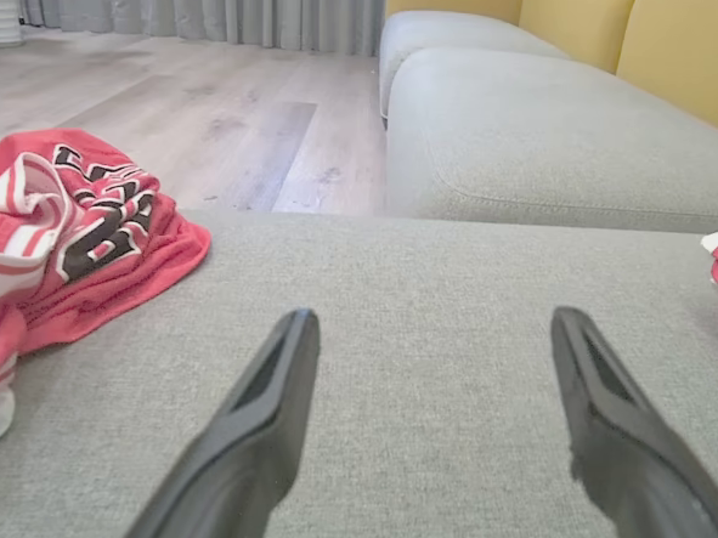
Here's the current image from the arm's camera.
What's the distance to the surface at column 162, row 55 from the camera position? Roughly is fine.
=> About 310 centimeters.
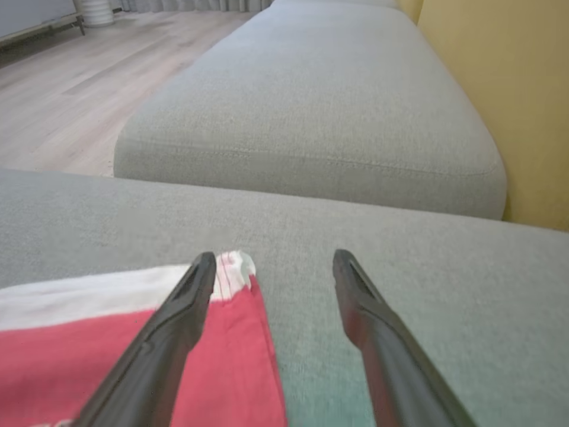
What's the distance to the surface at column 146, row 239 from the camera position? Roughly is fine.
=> About 20 centimeters.
